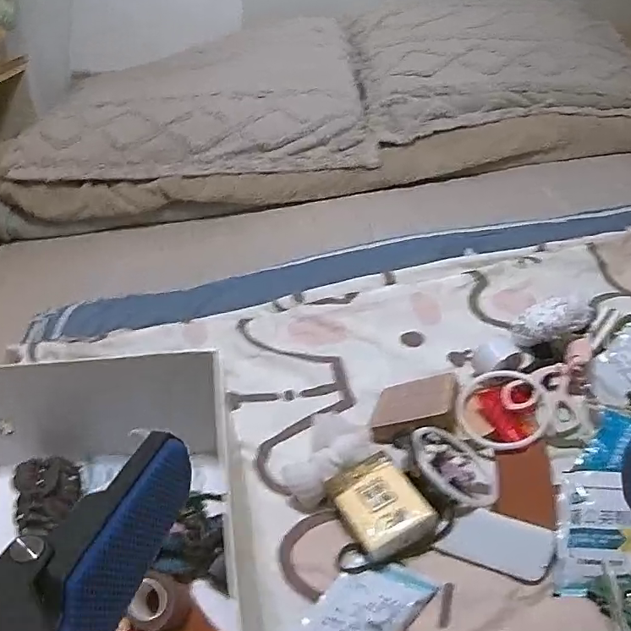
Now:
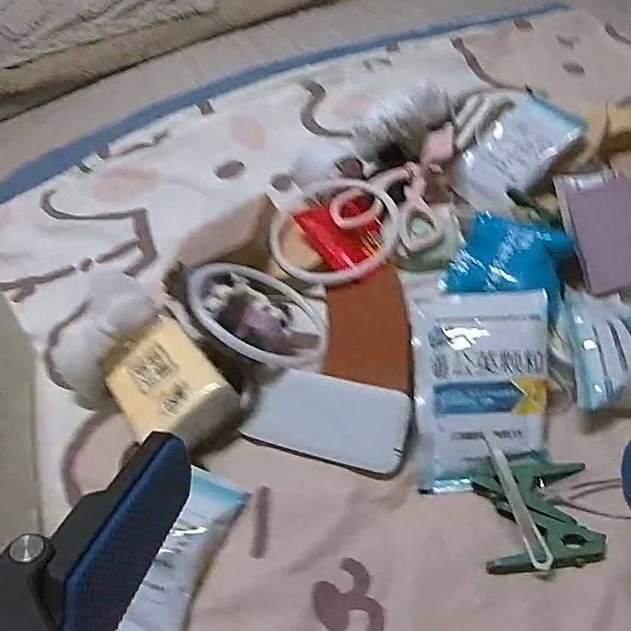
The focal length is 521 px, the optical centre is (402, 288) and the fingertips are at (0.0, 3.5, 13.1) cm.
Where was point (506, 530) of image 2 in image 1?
[604, 622]
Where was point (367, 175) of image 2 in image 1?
[527, 368]
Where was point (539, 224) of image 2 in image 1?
out of view
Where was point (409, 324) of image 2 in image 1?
[554, 484]
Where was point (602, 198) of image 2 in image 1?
out of view
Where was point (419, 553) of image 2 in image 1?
out of view
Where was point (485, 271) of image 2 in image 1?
[608, 455]
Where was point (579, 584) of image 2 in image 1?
out of view
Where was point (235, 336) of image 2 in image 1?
[445, 483]
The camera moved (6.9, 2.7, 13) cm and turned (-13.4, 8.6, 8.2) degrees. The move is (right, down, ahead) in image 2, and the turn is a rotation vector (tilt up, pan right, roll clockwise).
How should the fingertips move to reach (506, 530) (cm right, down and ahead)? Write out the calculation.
Same point in image 1: (604, 622)
Lens distortion: too large to triangulate
Depth by eye ≈ 20.3 cm
Right of the camera ≈ 4.5 cm
Down from the camera ≈ 10.3 cm
Offset = (right, down, depth) - fingertips = (4.5, 10.3, 20.3) - (0.0, 3.5, 13.1) = (4.5, 6.8, 7.2) cm
Between the fingers? no
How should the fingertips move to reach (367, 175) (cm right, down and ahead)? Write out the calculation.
Same point in image 1: (527, 368)
Lens distortion: too large to triangulate
Depth by eye ≈ 35.2 cm
Right of the camera ≈ -2.4 cm
Down from the camera ≈ -7.8 cm
Offset = (right, down, depth) - fingertips = (-2.4, -7.8, 35.2) - (0.0, 3.5, 13.1) = (-2.4, -11.3, 22.1) cm
Between the fingers? no
